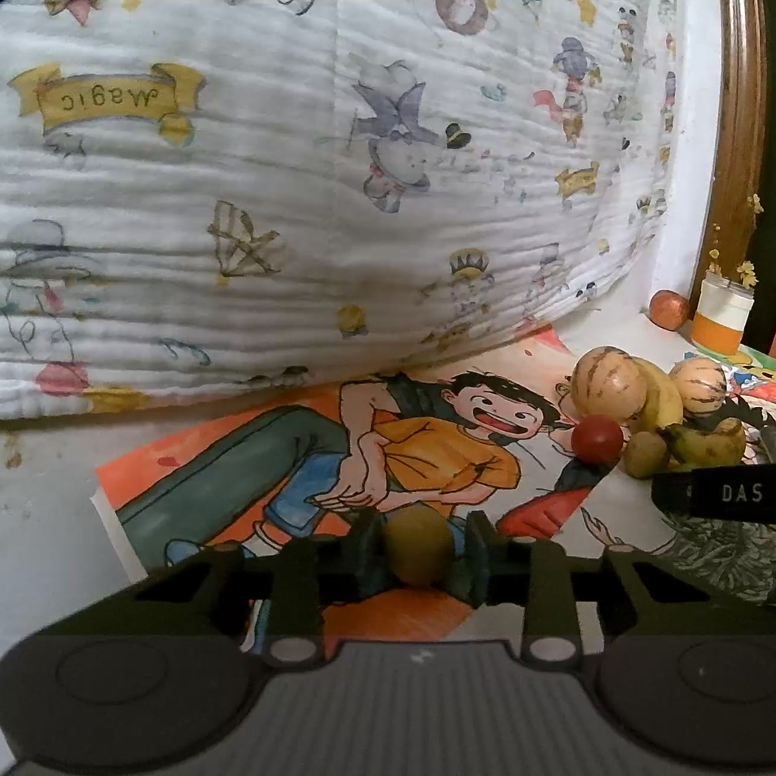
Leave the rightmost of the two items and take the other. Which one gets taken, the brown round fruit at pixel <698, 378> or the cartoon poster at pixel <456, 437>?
The cartoon poster.

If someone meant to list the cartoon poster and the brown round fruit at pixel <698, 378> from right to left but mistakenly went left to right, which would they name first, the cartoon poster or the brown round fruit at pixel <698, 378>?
The cartoon poster.

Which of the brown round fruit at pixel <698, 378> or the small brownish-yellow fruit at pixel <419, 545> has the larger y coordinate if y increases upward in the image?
The brown round fruit.

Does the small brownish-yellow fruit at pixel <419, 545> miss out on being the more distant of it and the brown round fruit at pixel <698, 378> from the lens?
Yes.

